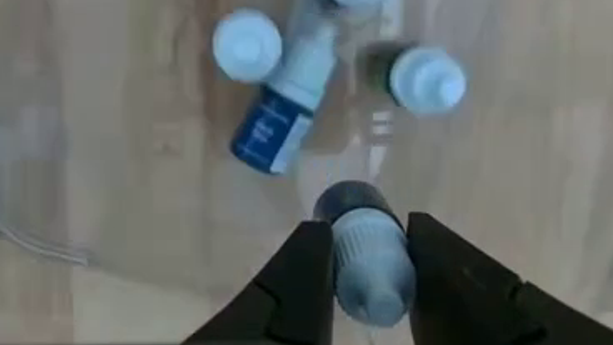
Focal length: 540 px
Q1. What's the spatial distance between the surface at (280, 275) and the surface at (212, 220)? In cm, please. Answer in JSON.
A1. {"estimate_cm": 10.8}

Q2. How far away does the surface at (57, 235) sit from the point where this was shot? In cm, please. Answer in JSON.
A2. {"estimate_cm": 17.7}

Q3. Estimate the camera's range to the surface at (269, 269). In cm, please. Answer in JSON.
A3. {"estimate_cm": 7.9}

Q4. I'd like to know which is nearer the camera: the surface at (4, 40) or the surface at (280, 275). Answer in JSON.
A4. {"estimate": "surface at (280, 275)"}

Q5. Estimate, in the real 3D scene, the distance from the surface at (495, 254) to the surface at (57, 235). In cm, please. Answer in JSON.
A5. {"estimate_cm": 15.1}

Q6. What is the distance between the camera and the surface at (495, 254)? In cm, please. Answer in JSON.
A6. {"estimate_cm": 19.4}

